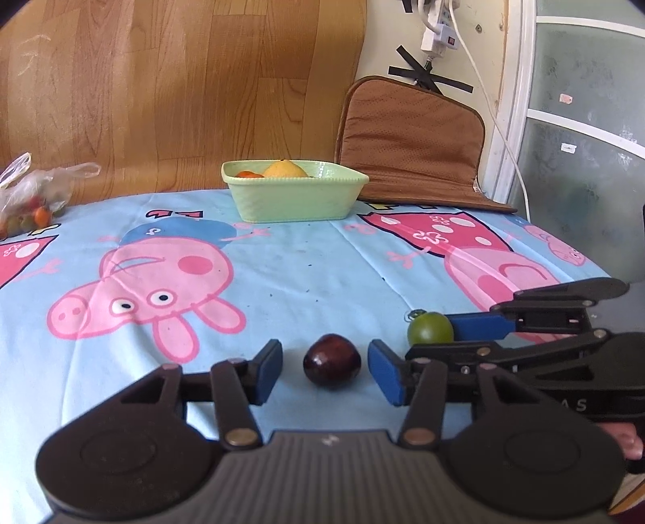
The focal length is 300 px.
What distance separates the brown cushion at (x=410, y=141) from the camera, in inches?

Roughly 22 inches.

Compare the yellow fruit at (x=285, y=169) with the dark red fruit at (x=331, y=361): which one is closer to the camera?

The dark red fruit.

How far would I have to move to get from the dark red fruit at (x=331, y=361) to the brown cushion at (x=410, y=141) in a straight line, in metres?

Roughly 0.54 metres.

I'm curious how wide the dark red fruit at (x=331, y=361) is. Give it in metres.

Roughly 0.03 metres.

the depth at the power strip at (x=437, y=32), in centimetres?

Roughly 39 centimetres.

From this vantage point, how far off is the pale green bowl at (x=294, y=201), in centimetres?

Roughly 31 centimetres.

